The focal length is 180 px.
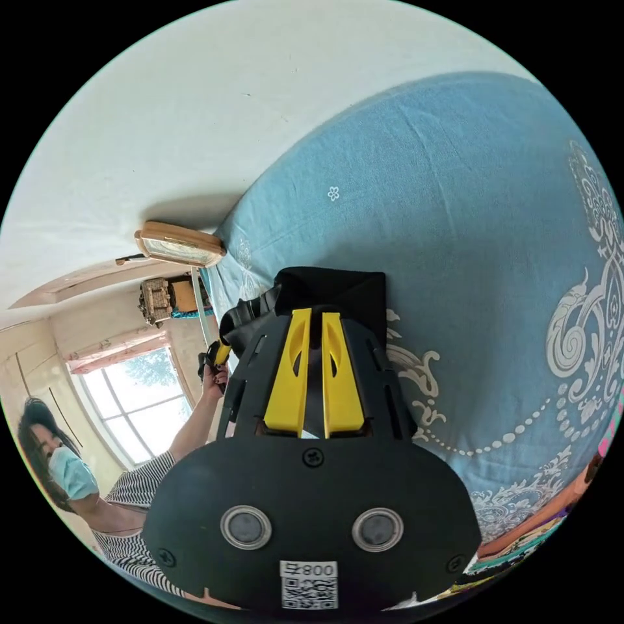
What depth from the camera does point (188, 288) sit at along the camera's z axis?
9.261 feet

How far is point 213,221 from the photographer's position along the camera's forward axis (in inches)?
31.52

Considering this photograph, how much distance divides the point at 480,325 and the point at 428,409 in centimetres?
19.5

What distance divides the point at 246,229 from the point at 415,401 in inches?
30.53

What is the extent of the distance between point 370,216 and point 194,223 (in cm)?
92.9

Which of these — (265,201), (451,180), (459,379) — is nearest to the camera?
(451,180)

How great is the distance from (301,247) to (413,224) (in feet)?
0.915

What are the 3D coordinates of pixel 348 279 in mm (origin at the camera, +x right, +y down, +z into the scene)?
(61, -71, 330)

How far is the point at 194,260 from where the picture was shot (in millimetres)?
1083

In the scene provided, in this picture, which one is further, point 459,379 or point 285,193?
point 285,193

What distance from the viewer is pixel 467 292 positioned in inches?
8.20

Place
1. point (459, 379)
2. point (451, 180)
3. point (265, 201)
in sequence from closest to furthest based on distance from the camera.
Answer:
point (451, 180) → point (459, 379) → point (265, 201)

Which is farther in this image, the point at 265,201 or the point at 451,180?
the point at 265,201

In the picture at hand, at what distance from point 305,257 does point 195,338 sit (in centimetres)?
434.3

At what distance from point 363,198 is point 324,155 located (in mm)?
154

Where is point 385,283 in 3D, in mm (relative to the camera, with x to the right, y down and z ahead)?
(121, -61, 303)

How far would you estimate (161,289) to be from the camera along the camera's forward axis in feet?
7.712

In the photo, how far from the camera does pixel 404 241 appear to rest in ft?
0.849

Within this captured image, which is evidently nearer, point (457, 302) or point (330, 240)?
point (457, 302)

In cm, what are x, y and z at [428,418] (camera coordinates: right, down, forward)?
(22.9, 20.5, 29.6)

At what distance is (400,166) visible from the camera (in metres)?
0.214

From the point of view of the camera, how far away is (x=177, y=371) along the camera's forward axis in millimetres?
3494

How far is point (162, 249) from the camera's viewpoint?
32.79 inches
